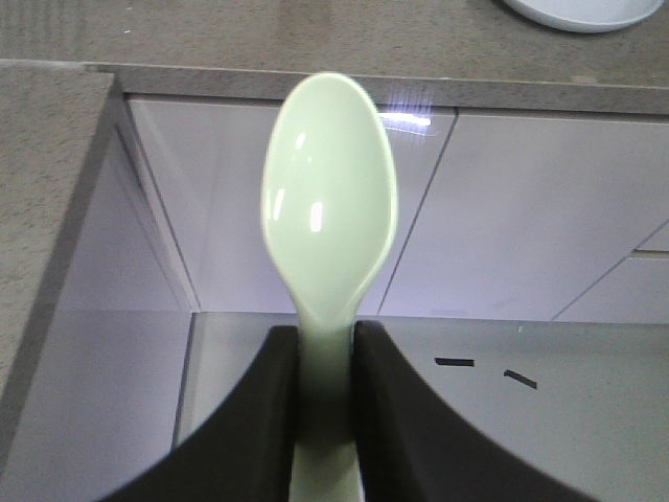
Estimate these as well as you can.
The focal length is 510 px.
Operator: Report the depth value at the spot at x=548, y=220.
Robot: 82.0 cm.
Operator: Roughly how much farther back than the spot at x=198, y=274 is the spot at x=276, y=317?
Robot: 28.0 cm.
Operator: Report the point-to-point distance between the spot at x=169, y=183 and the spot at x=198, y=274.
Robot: 30.5 cm.
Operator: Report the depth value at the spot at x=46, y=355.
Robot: 46.1 cm.
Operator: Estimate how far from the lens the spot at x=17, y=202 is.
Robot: 45.6 cm.
